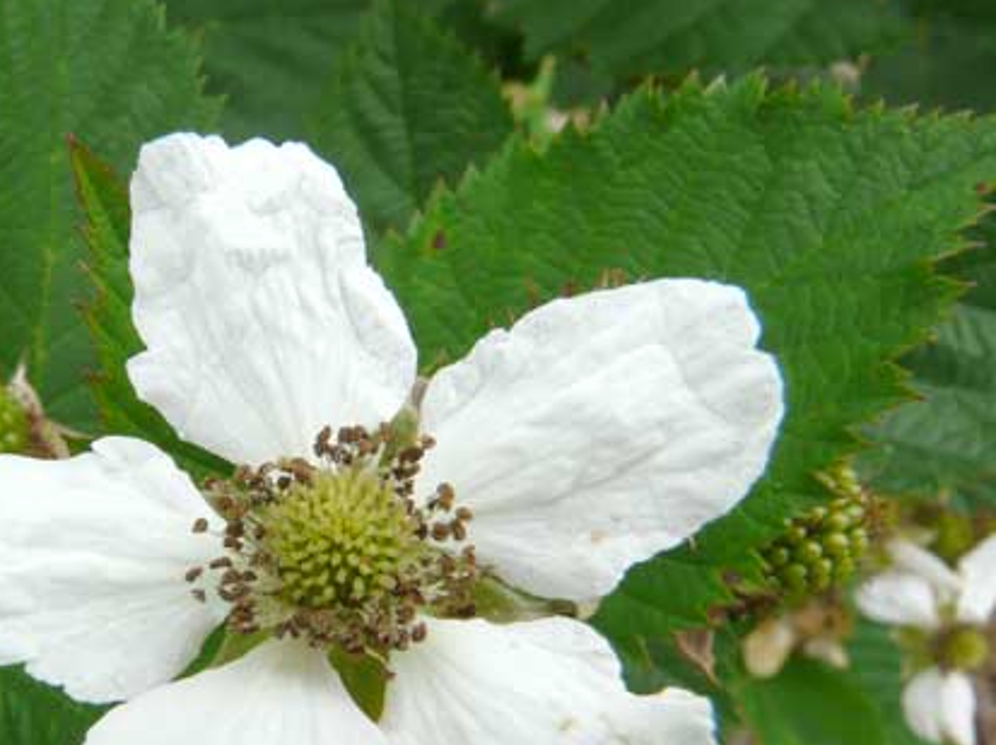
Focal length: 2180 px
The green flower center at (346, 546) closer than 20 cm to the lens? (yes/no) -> Yes.
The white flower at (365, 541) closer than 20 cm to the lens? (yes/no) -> Yes.
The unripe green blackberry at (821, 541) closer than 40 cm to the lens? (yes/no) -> Yes.
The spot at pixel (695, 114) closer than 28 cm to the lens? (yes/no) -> Yes.
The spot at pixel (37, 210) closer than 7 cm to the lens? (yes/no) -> No.
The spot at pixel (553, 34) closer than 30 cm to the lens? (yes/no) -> Yes.
